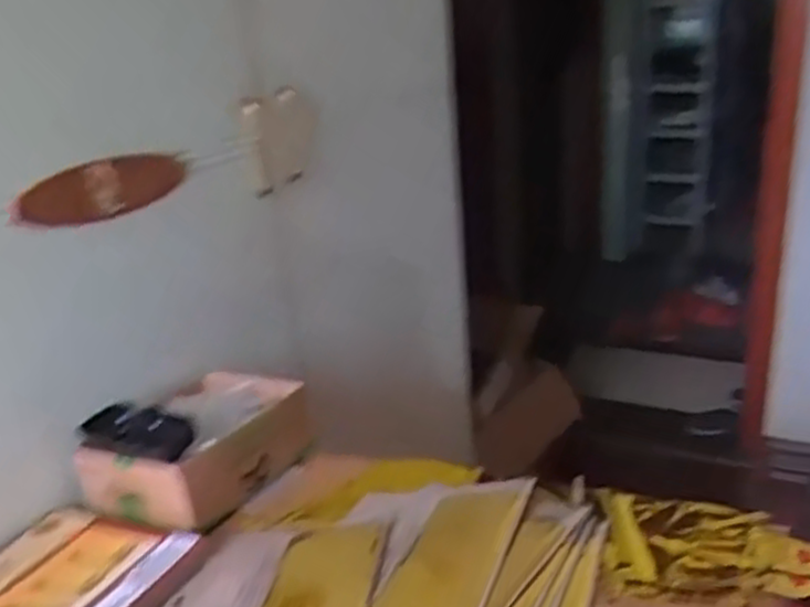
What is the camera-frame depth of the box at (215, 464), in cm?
79.5
